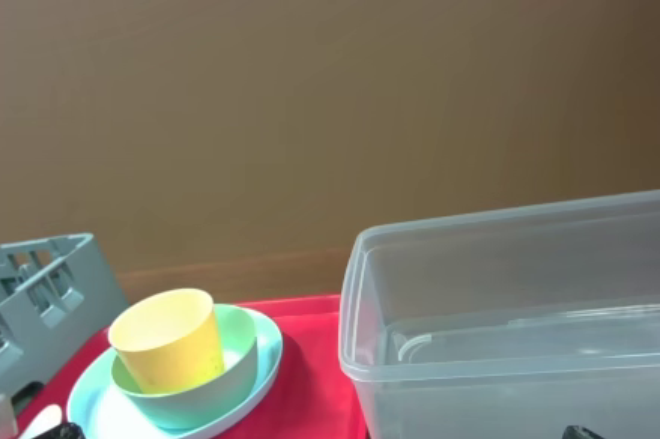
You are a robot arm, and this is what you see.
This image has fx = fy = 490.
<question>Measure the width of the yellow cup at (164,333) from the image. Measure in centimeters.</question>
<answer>About 6.8 centimeters</answer>
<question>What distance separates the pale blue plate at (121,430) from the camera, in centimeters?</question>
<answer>About 37.7 centimeters</answer>
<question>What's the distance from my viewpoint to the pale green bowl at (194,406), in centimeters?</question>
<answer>About 34.6 centimeters</answer>
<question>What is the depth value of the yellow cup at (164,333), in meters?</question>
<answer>About 0.343 meters</answer>
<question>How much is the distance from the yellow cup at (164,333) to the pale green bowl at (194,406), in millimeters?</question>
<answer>About 57 millimeters</answer>
